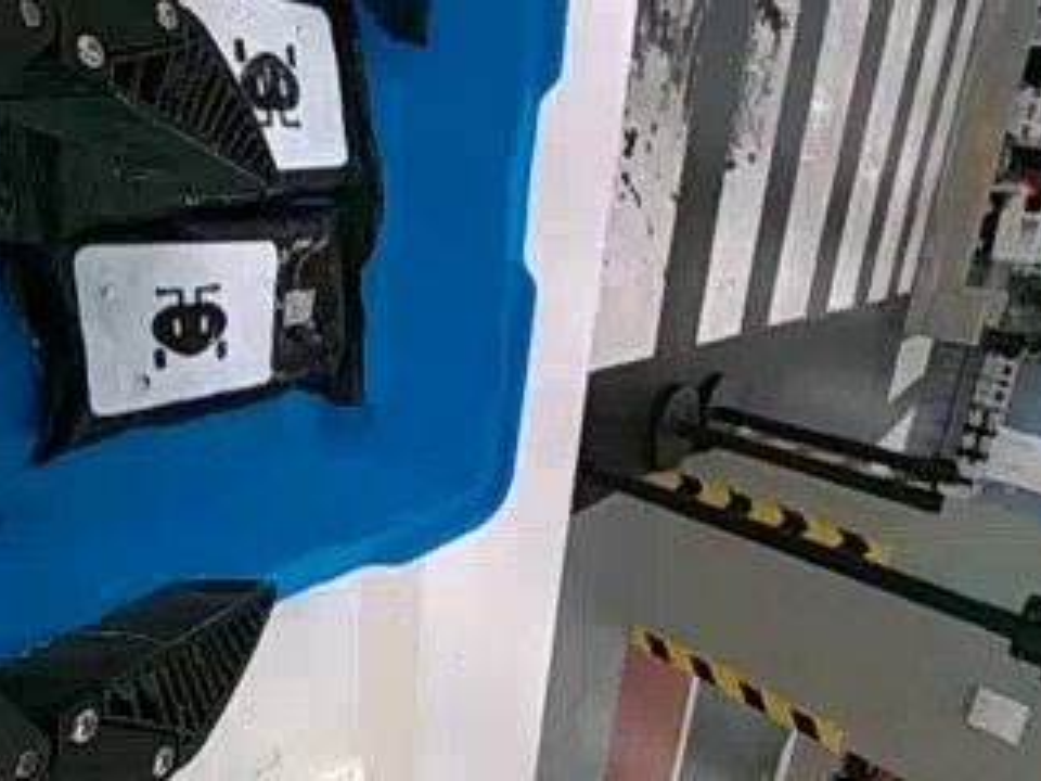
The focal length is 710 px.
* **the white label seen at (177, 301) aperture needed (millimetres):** 61
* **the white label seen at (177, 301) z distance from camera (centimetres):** 23
